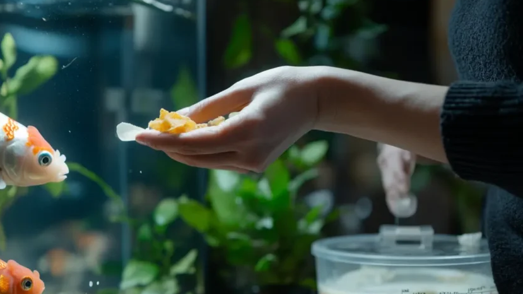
The real-world length of the container lid at 404,248 comes to approximately 19 centimetres.
